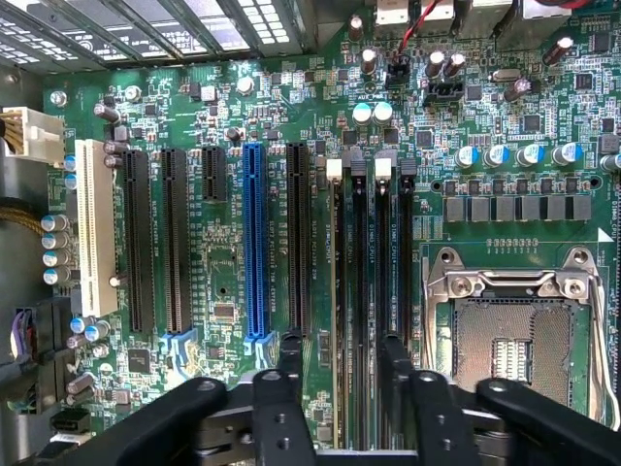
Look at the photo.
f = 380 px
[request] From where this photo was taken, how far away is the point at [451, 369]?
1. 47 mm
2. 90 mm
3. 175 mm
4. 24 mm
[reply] 3
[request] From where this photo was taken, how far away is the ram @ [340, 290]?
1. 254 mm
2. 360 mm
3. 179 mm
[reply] 3
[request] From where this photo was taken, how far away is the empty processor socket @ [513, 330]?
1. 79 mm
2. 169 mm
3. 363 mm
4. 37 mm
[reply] 2
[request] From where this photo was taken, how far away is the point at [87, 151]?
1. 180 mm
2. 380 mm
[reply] 1
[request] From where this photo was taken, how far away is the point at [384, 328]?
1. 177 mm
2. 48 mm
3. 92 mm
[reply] 1
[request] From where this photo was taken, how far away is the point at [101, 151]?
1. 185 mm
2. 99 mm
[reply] 1
